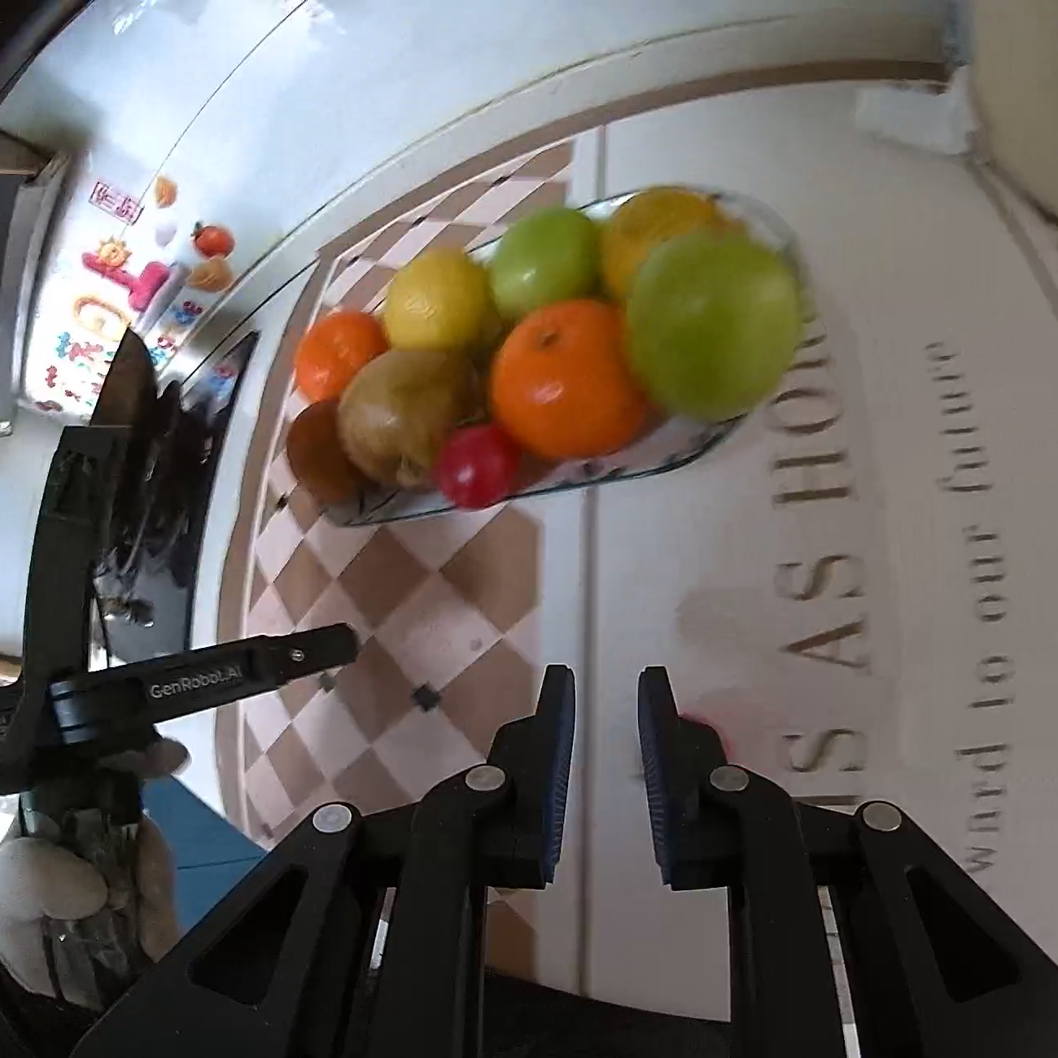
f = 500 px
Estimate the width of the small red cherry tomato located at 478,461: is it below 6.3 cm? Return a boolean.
true
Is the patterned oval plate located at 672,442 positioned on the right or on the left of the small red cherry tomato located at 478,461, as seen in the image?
right
